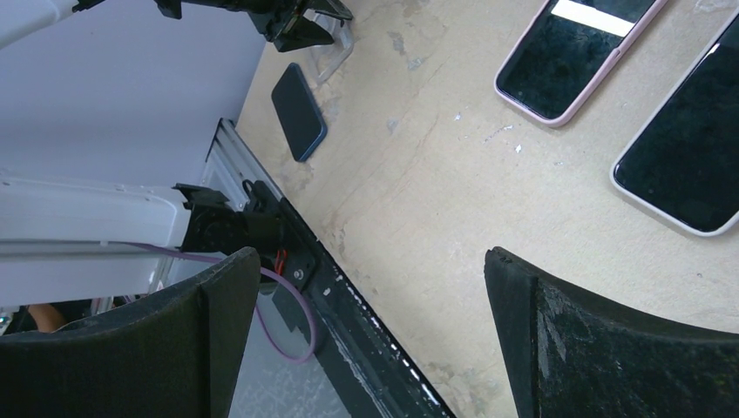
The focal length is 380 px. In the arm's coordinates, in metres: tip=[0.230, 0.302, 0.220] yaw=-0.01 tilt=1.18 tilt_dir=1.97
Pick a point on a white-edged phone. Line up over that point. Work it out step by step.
White-edged phone: pixel (688, 166)
Spot straight below the gripper: (558, 256)
Error right in the image ≈ 0.085 m
Error up in the image ≈ 0.055 m
Image right, in the arm's axes = (cos(yaw), sin(yaw)) = (cos(-0.01), sin(-0.01)) = (1.000, -0.010)
Image up, in the arm's axes = (-sin(yaw), cos(yaw)) = (0.010, 1.000)
Move = error right · image right + error up · image up = 0.085 · (1.000, -0.010) + 0.055 · (0.010, 1.000) = (0.086, 0.054) m
Goal = tip + move = (0.230, 0.302) + (0.086, 0.054) = (0.316, 0.356) m
Length of the move = √(0.086² + 0.054²) = 0.102 m
Already lined up (within 0.02 m)? 0.102 ≥ 0.02, so no
